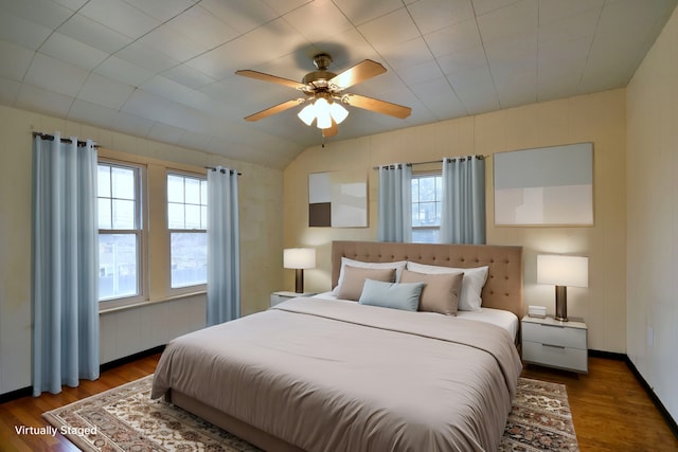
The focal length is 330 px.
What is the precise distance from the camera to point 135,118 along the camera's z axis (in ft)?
10.3

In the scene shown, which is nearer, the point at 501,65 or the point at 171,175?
the point at 501,65

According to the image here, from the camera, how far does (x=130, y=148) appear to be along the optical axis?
131 inches

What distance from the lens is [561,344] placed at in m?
2.91

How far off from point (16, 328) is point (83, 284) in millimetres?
525

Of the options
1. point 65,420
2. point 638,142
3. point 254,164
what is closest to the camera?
point 65,420

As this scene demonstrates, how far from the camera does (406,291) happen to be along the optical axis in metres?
3.05

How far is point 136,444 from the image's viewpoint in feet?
6.61

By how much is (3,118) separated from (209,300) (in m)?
2.50

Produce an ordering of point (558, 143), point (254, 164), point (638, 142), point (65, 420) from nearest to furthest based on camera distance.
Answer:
point (65, 420) < point (638, 142) < point (558, 143) < point (254, 164)

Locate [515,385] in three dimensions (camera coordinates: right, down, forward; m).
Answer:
(1.18, 1.07, 2.18)

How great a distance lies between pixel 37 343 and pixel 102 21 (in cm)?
253

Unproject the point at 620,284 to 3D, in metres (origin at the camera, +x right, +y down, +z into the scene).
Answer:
(2.68, 0.56, 3.10)

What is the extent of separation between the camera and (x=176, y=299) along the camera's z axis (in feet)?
12.3

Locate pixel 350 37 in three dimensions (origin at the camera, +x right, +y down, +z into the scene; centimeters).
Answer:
(8, -129, 222)

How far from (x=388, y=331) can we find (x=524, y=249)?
6.64 ft

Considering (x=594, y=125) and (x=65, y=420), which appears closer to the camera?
(x=65, y=420)

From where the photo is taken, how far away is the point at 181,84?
9.45ft

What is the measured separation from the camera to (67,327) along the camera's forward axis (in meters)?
2.84

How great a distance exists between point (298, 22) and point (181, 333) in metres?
3.48

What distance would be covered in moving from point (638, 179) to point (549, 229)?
0.83 metres

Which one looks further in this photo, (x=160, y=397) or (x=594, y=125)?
(x=594, y=125)

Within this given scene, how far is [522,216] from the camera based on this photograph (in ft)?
11.4
